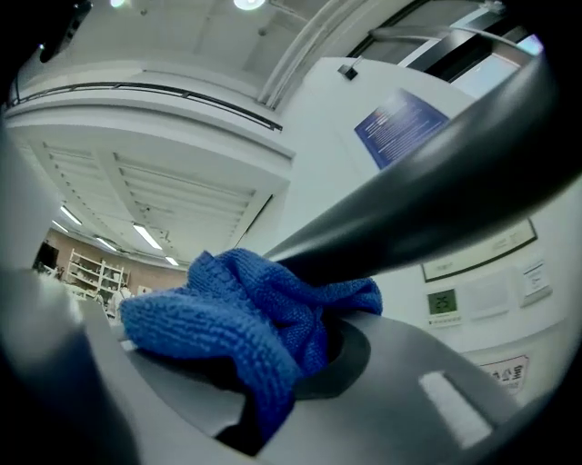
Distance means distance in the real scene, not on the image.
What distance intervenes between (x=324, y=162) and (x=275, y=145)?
1.913 ft

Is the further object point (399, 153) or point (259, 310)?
point (399, 153)

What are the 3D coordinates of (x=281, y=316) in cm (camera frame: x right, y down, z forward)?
(-0.6, 4.8, 6.9)

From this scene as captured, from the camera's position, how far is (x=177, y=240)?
2.587m

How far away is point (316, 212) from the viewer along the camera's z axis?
2.274ft

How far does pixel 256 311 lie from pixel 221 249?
354.0 cm

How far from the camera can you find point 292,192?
3.277ft

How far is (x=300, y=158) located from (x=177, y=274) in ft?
18.042

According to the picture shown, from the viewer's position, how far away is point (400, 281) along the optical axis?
0.296 metres

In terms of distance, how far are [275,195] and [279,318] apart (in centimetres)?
129.5

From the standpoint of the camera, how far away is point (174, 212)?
1727 millimetres

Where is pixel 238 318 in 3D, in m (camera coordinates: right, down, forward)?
(-0.025, 0.042, 0.056)

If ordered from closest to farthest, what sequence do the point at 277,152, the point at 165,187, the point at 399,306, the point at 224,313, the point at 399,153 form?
the point at 224,313
the point at 399,306
the point at 399,153
the point at 277,152
the point at 165,187

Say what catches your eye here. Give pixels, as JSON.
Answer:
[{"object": "black pole", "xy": [437, 200]}]

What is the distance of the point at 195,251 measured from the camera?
319.7cm

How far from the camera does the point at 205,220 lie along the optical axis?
2.002 metres

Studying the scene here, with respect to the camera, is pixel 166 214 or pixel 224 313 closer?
pixel 224 313

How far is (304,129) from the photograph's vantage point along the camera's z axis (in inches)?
41.58
